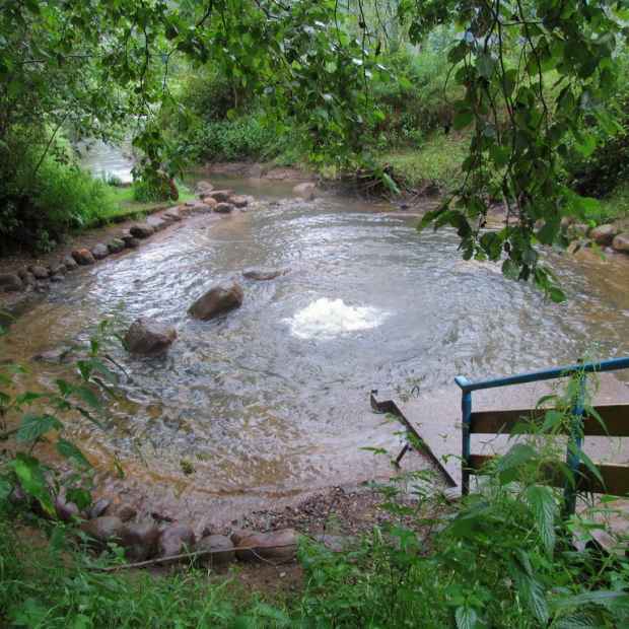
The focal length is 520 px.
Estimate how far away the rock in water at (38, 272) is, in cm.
878.1
